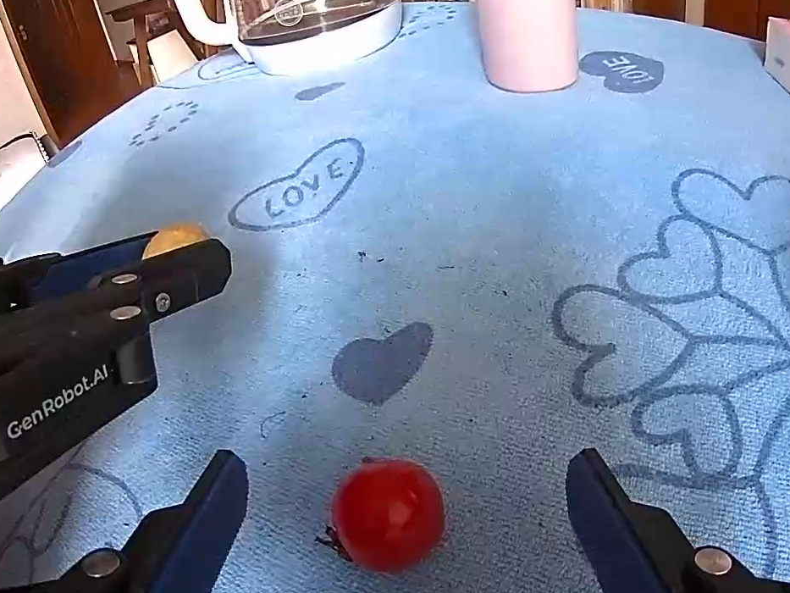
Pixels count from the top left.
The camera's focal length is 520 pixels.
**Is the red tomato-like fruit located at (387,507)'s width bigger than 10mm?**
yes

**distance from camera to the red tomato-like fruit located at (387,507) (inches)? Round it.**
5in

